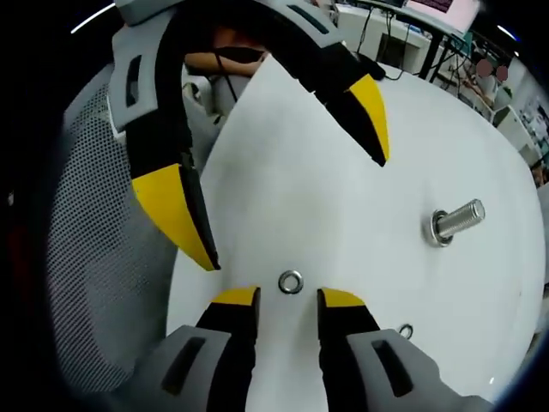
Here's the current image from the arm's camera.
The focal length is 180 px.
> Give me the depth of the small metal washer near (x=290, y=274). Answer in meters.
0.135 meters
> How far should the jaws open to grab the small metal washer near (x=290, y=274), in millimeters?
19 millimeters
